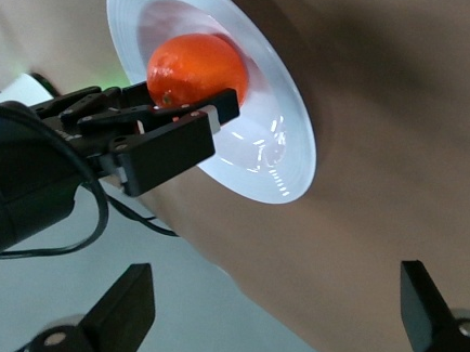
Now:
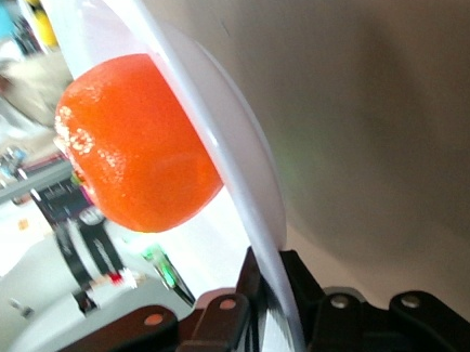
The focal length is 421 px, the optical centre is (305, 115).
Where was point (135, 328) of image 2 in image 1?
on the gripper
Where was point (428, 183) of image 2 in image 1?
[326, 1]
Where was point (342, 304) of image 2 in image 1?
on the gripper
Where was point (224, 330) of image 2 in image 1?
on the gripper
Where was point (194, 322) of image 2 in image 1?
on the gripper
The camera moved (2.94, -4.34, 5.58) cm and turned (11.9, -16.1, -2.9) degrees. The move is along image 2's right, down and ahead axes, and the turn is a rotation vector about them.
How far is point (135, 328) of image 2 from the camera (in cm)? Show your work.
Match in image 1: it moves with the camera, so can't triangulate
Depth ≈ 10.4 cm
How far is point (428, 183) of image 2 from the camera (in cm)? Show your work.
Match in image 1: (326, 1)
Lens distortion: small
Corrected for the turn = (326, 1) rotated by (-11.9, 16.1, 2.9) degrees = (451, 92)
Parallax in y = 92 - 183 = -91 px
Pixels from centre = 92 - 115 = -23 px
Depth = (focal length × move down - pixels from centre × move ahead) / parallax = (421 × (-4.34) - (-23) × 5.58) / (-91) = (-1827.14 - (-128.34)) / (-91) = -1698.8 / (-91) = 18.7 cm
